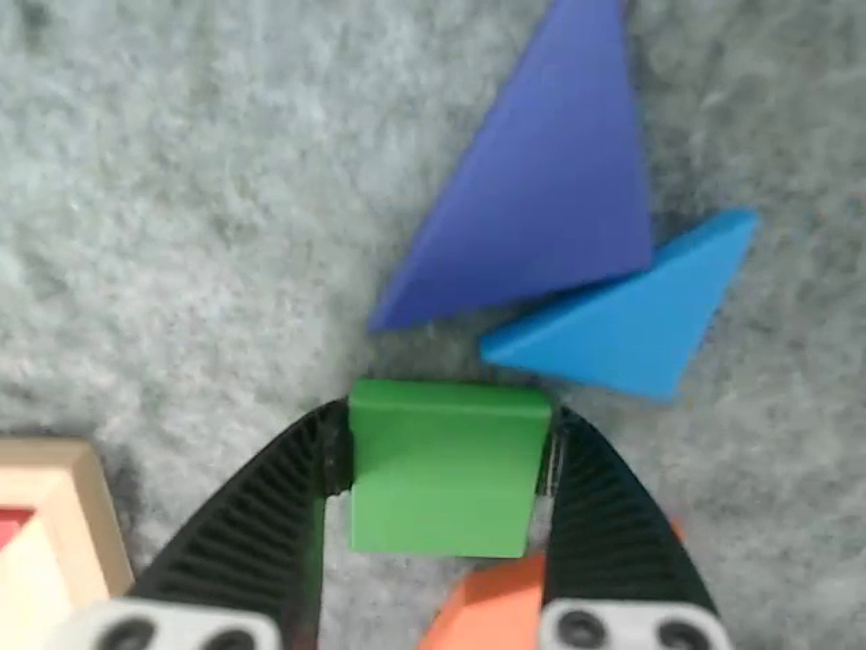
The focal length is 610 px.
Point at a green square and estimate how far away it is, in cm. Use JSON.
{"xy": [440, 474], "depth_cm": 11.2}
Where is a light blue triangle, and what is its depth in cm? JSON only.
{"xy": [629, 318], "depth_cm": 10.2}
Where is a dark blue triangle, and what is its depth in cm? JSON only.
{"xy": [541, 190], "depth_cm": 9.2}
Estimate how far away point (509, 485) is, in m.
0.113
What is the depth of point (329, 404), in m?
0.116
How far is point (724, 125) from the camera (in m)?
0.096
